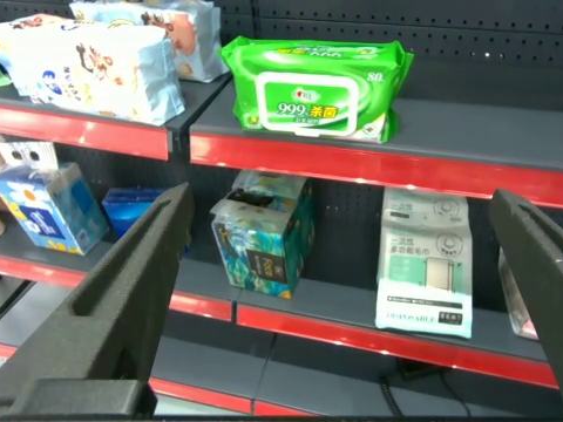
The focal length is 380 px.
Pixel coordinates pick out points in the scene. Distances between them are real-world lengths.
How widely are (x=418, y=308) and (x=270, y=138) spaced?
413mm

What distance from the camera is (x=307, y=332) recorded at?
2.314 ft

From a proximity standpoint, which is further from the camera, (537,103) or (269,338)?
(269,338)

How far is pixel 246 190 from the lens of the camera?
2.336ft

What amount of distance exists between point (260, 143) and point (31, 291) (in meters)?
1.025

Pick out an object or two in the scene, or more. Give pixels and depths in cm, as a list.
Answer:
- green wipes pack (316, 100): 42.6 cm

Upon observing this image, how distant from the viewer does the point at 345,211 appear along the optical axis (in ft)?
2.874

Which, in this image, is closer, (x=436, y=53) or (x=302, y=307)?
(x=436, y=53)

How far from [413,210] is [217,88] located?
0.426 metres

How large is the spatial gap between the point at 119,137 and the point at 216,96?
14.5 cm

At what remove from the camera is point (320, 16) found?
63.3 cm

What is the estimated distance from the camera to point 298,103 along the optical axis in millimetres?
433

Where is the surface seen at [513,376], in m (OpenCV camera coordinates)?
(0.404, 0.289, 0.637)

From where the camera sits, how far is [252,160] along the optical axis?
1.597 feet

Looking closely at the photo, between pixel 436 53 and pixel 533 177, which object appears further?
pixel 436 53

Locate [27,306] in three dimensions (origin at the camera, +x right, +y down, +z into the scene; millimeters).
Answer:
(-696, 265, 1129)

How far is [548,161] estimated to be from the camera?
1.336 feet

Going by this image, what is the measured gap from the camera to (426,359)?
66.7cm
